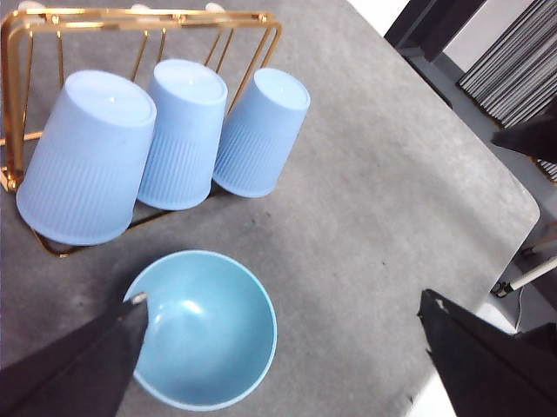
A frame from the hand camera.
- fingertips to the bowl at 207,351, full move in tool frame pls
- left: 66 mm; down: 157 mm; forward: 163 mm
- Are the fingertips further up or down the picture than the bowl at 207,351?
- up
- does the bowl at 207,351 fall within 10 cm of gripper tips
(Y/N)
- N
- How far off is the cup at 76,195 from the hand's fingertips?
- 209 mm
